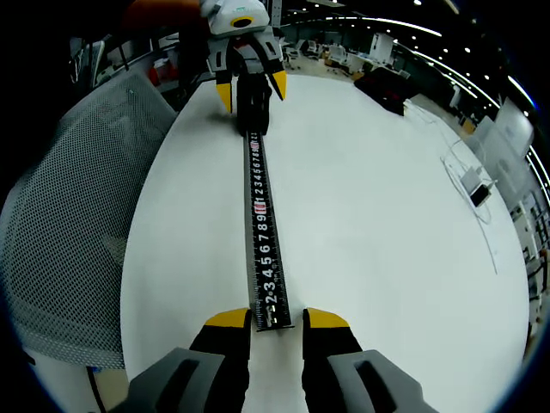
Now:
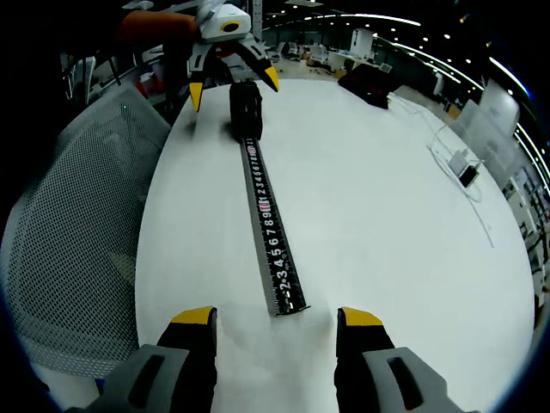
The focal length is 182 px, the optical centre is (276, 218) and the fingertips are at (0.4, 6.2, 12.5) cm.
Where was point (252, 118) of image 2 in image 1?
[258, 111]
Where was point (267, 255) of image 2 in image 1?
[256, 264]
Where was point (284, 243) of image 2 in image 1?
[275, 252]
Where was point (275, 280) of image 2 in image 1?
[261, 291]
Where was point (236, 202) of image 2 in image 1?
[232, 200]
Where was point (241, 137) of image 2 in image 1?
[246, 130]
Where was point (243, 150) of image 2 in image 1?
[246, 144]
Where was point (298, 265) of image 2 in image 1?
[287, 277]
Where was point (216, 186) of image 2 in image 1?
[213, 180]
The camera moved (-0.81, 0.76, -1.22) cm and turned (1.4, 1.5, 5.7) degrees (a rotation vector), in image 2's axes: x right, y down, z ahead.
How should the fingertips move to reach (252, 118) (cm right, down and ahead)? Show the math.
Match in image 1: (258, 111)
Lens distortion: too large to triangulate
Depth by eye ≈ 23.2 cm
Right of the camera ≈ -3.5 cm
Down from the camera ≈ -14.5 cm
Offset = (right, down, depth) - fingertips = (-3.5, -14.5, 23.2) - (0.4, 6.2, 12.5) = (-3.9, -20.7, 10.7) cm
Between the fingers? no
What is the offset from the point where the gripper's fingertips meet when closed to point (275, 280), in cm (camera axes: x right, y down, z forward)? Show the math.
Match in image 1: (261, 291)
Lens distortion: too large to triangulate
Depth by eye ≈ 14.1 cm
Right of the camera = (x - centre x) × depth / focal length = (275 - 276) × 14.1 / 182 = -0.1 cm
Down from the camera = (y - centre y) × depth / focal length = (280 - 218) × 14.1 / 182 = 4.8 cm
Offset = (right, down, depth) - fingertips = (-0.1, 4.8, 14.1) - (0.4, 6.2, 12.5) = (-0.5, -1.4, 1.6) cm
Between the fingers? no
